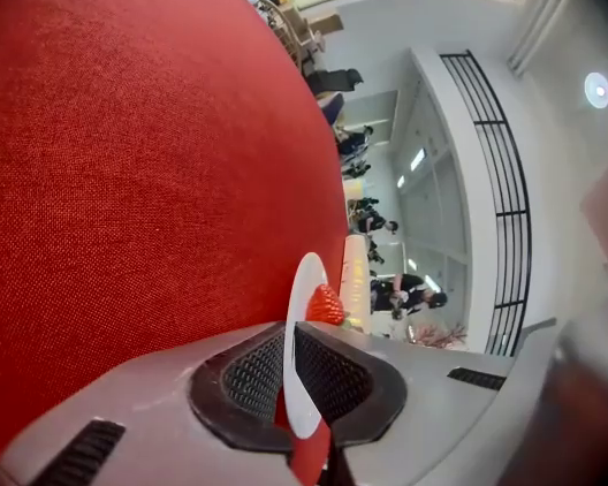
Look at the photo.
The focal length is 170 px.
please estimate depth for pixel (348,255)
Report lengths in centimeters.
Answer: Roughly 36.6 cm from the viewpoint.
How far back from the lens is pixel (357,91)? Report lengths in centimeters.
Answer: Estimated at 297.8 cm.
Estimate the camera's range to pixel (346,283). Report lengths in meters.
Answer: 0.311 m.
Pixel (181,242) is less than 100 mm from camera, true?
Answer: yes
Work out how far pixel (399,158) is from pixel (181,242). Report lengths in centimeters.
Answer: Close to 655.8 cm.
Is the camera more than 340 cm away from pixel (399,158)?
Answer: yes
